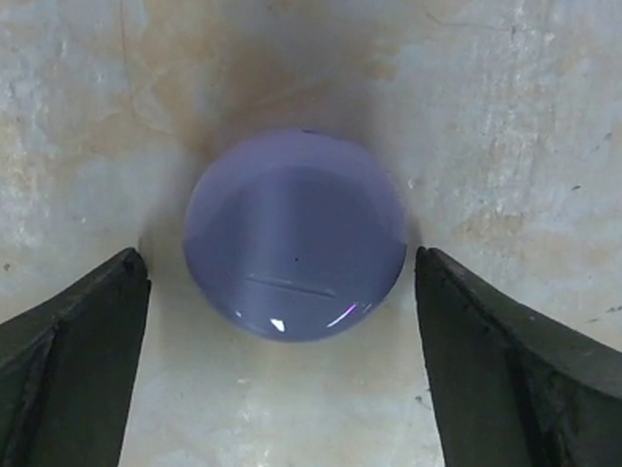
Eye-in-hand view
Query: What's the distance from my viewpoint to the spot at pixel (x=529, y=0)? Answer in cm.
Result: Its depth is about 13 cm.
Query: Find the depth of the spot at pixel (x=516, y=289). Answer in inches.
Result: Around 6 in.
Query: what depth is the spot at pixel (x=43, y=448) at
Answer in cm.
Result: Roughly 9 cm.
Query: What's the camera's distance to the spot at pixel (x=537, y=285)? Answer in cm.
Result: 16 cm or so.
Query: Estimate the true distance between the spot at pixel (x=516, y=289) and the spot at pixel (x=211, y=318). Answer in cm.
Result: Just about 8 cm.
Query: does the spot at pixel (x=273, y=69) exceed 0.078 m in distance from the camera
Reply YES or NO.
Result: YES.
